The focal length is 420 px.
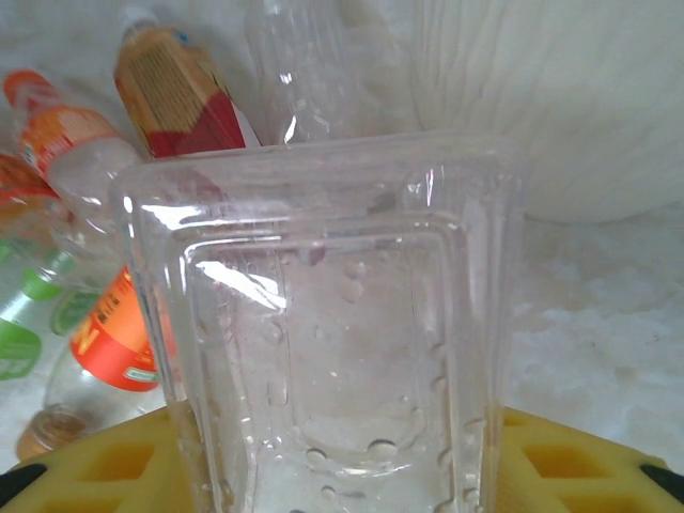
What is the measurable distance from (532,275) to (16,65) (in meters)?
0.429

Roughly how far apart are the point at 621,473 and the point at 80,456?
0.269 feet

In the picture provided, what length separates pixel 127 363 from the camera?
0.761 feet

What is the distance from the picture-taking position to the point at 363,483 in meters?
0.069

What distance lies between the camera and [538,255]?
0.910 feet

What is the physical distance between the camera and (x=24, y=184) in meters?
0.266

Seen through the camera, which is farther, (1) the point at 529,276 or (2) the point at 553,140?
(1) the point at 529,276

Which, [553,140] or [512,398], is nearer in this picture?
[553,140]

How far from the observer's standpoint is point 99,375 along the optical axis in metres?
0.230

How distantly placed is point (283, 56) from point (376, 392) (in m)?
0.312

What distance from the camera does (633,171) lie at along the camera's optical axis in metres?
0.181

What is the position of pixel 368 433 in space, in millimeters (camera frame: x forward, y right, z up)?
(68, 4, -28)

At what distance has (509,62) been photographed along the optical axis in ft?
0.512

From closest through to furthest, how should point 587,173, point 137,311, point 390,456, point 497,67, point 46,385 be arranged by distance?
point 390,456, point 497,67, point 587,173, point 137,311, point 46,385

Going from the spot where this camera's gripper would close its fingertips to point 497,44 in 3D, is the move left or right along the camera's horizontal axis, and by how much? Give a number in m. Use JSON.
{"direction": "right", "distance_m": 0.057}

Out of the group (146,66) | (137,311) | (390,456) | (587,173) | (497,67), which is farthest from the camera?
(146,66)

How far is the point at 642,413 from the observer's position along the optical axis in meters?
0.255

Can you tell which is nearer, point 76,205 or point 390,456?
point 390,456

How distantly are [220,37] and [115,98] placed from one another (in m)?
0.095

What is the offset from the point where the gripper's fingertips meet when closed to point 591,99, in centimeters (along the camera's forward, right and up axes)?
(5.3, 8.7, 9.2)

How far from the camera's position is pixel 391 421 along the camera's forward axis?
0.067m

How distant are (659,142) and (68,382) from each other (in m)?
0.321

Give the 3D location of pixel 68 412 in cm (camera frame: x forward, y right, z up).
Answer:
(25.7, -16.9, -9.3)

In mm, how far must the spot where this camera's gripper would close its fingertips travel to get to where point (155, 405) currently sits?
233

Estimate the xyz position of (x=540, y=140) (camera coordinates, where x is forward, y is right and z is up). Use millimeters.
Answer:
(186, 88, 54)

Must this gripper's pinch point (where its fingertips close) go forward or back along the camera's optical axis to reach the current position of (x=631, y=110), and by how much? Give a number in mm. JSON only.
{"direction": "forward", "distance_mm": 49}

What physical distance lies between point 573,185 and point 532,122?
0.183ft
